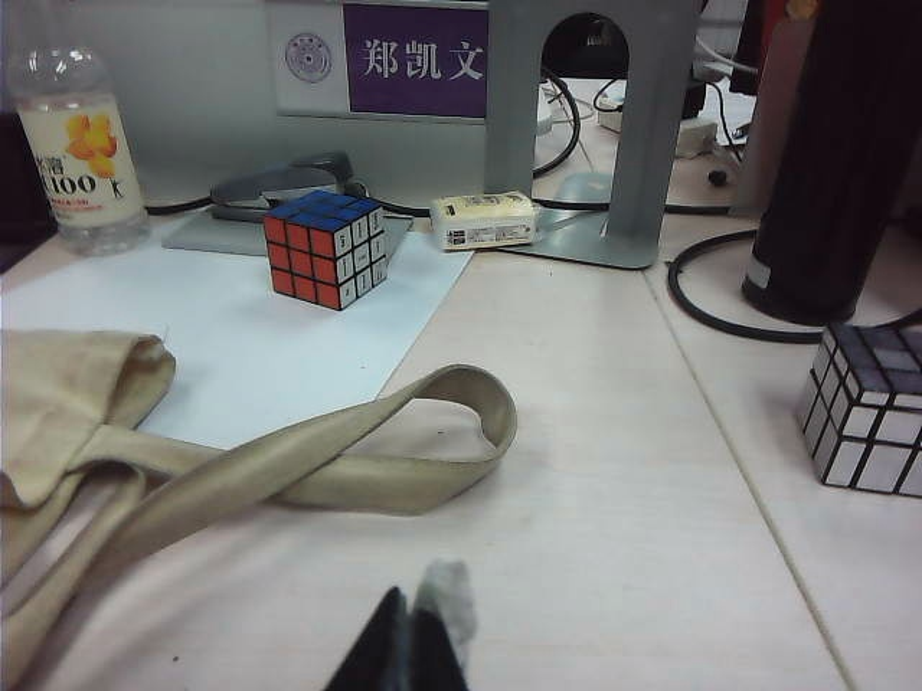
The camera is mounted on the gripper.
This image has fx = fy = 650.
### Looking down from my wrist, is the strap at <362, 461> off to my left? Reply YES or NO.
YES

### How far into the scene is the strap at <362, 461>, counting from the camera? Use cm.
28.6

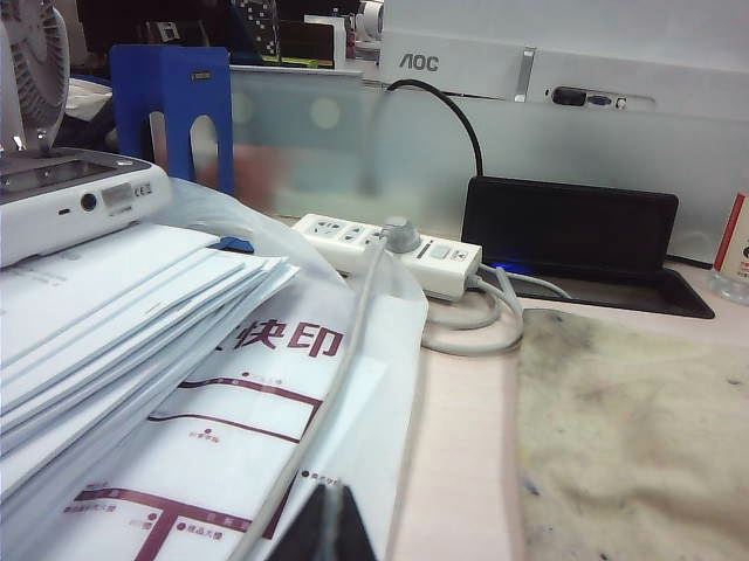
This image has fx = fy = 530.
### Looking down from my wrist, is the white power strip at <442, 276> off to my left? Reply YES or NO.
NO

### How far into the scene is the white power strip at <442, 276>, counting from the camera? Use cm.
48.8

